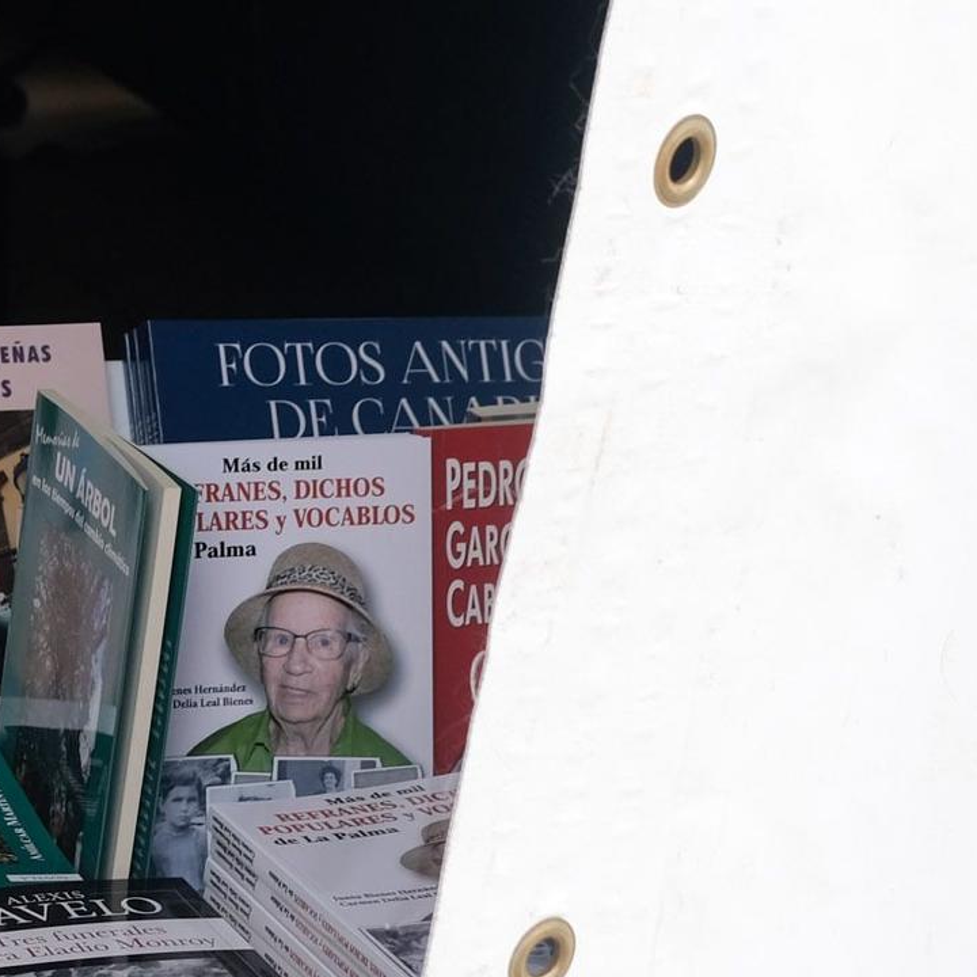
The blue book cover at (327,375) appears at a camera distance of 1.50 meters.
